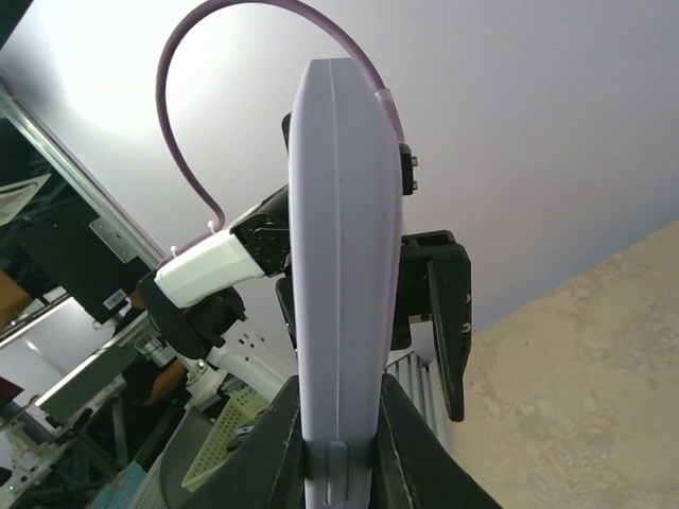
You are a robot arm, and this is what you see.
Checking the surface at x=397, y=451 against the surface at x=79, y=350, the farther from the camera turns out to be the surface at x=79, y=350.
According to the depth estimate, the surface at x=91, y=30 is 27.6 inches from the camera.
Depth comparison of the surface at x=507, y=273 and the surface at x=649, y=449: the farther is the surface at x=507, y=273.
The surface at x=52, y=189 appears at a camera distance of 148.7 inches.
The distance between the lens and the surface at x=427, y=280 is 9.2 inches.
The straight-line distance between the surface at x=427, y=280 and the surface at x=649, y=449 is 14.7 inches.
